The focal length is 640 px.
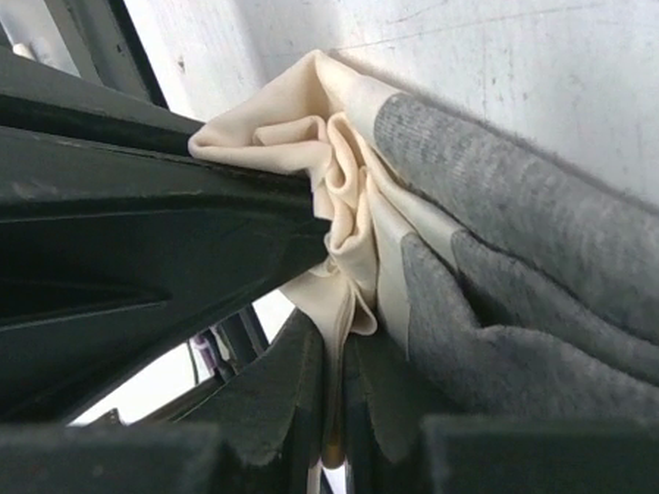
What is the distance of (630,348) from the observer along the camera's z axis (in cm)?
6.6

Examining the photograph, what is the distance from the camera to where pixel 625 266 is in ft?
0.205

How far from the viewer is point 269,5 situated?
0.383 feet

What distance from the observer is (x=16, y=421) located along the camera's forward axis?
11.0 cm

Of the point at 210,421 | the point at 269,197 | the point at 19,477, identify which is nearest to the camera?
the point at 19,477

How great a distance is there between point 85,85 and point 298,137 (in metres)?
0.038

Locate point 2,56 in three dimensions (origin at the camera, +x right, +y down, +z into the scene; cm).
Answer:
(-5.6, -3.3, 11.0)

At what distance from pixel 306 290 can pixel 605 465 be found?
8.9 cm

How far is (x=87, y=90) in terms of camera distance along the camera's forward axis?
0.110 m

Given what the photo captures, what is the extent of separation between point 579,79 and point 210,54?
0.377 feet

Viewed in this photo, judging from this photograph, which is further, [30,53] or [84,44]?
[30,53]

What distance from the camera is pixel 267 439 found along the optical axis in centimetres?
7.4

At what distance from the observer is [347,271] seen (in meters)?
0.110

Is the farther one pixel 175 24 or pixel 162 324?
pixel 175 24

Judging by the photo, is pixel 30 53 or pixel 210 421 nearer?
pixel 210 421

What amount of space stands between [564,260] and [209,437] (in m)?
0.046

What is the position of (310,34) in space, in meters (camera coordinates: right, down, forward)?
(-0.003, -0.036, 0.108)

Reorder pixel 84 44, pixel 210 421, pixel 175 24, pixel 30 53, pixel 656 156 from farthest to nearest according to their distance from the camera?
pixel 30 53, pixel 84 44, pixel 175 24, pixel 210 421, pixel 656 156

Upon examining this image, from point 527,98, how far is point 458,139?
0.035ft

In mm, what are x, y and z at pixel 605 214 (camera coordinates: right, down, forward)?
(28, -3, 64)

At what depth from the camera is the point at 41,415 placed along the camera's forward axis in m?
0.111

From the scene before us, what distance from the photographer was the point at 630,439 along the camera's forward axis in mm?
33

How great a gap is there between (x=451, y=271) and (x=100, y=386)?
6.6 centimetres
